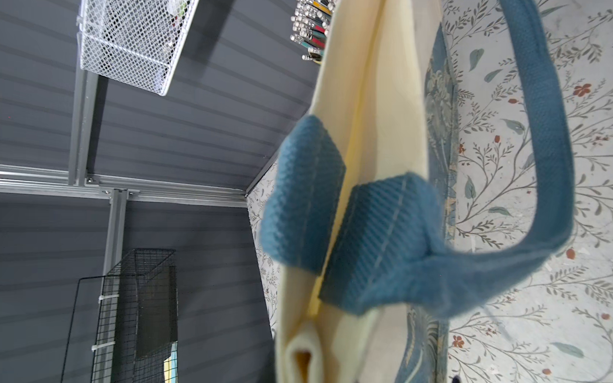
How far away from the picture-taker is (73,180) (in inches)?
24.25

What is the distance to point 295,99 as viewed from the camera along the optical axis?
2.169 feet

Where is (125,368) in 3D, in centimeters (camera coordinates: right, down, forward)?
(-38.2, 34.7, 54.8)

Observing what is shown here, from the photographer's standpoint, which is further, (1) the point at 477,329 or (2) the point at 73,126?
(2) the point at 73,126

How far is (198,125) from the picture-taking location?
640 millimetres

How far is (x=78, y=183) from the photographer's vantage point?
623 mm

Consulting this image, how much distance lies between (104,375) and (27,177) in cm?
44.7

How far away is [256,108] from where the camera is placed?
648mm

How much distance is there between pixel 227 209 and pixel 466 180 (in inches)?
28.51

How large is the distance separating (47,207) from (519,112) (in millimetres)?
952

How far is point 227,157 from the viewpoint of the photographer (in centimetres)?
76.2

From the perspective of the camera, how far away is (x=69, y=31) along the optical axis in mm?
404

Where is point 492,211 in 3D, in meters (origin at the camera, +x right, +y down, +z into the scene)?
(0.261, 0.026, 0.345)

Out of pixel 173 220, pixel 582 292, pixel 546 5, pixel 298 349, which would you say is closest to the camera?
pixel 298 349

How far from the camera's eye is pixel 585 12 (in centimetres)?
28.6

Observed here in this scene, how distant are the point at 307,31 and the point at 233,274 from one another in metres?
0.65

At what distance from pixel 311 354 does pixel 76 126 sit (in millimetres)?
686

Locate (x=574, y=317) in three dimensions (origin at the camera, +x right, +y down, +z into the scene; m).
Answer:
(0.301, 0.131, 0.282)

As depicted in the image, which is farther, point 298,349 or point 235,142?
point 235,142

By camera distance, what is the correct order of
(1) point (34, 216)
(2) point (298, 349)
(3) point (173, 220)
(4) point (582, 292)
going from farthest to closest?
(3) point (173, 220) → (1) point (34, 216) → (4) point (582, 292) → (2) point (298, 349)

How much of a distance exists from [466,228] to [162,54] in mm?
516

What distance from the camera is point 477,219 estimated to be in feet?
1.18

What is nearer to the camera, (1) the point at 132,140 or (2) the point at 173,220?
(1) the point at 132,140
